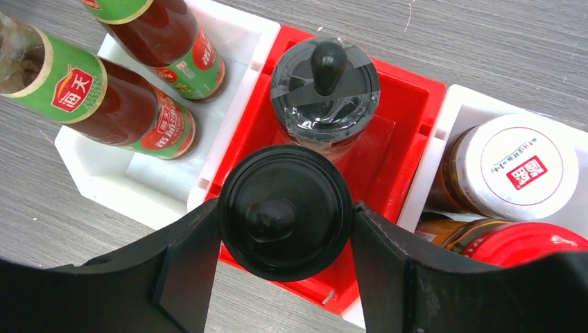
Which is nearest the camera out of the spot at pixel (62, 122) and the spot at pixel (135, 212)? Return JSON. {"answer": "spot at pixel (62, 122)"}
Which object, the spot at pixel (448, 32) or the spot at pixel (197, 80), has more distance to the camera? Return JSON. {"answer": "spot at pixel (448, 32)"}
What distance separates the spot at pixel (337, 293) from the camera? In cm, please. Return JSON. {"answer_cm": 22}
